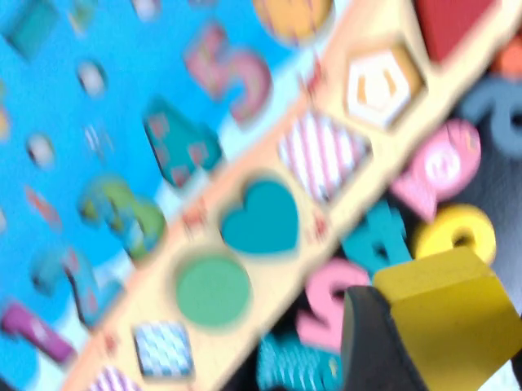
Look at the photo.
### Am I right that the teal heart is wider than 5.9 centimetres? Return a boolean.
False

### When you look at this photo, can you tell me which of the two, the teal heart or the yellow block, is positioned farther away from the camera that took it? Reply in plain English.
Of the teal heart and the yellow block, the more distant from the viewpoint is the teal heart.

